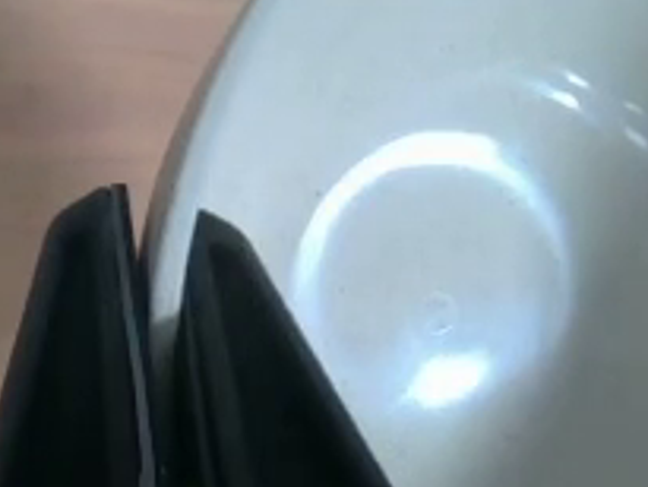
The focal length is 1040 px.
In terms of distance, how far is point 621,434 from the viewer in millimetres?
194

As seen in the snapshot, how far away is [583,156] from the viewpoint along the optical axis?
191mm

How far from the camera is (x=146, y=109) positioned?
30.5 centimetres

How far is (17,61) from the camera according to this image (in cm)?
28.6

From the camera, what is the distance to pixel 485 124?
0.600ft

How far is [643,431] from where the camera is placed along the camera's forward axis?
19.4cm

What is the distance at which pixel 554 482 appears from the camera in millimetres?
193

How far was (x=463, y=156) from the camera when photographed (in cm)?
18.4

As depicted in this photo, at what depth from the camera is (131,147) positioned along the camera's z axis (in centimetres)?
30.1
